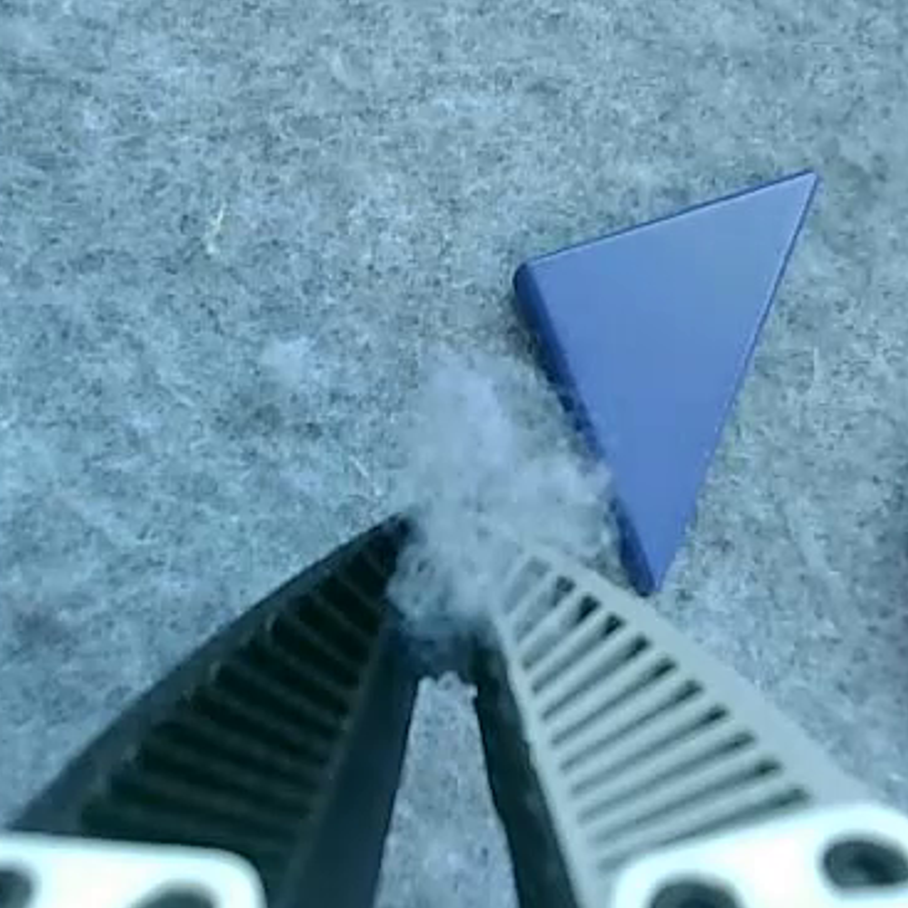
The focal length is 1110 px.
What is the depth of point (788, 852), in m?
0.074
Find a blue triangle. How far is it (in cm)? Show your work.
Location: (646, 315)
Endpoints: (520, 305), (738, 387)
Size in pixels = √((738 - 520)² + (387 - 305)²) = 233 px
Actual size ≈ 3.0 cm
Depth = focal length · actual size / size in pixels = 1110 · 3.0 / 233 = 14.3 cm
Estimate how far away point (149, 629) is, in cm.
13.6
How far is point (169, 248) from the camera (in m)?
0.147
